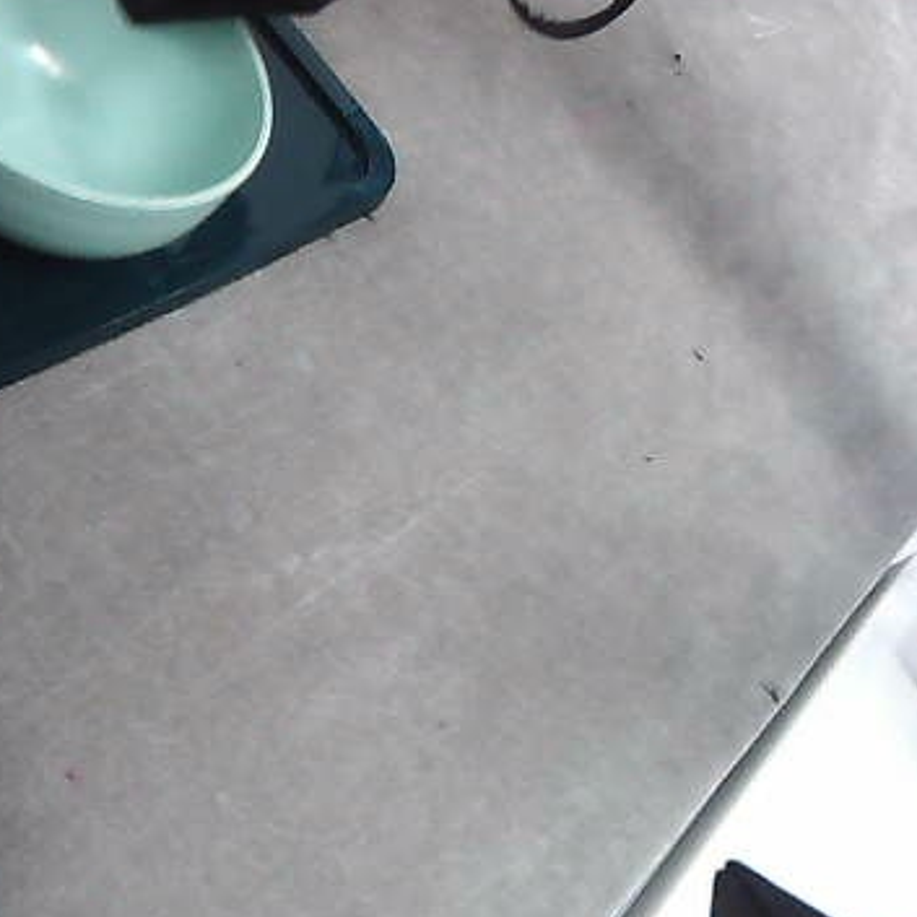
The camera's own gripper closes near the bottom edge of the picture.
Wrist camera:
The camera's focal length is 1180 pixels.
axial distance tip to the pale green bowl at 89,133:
13.1 in
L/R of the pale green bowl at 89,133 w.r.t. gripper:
Left
